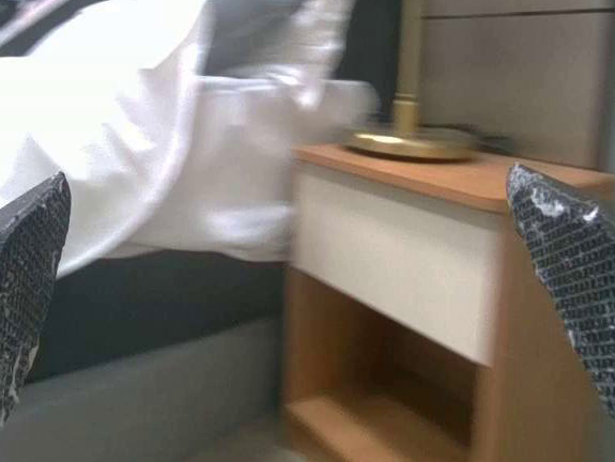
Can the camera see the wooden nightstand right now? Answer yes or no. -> Yes.
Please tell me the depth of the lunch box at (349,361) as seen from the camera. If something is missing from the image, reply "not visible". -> not visible
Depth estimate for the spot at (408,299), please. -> Approximately 72 cm.
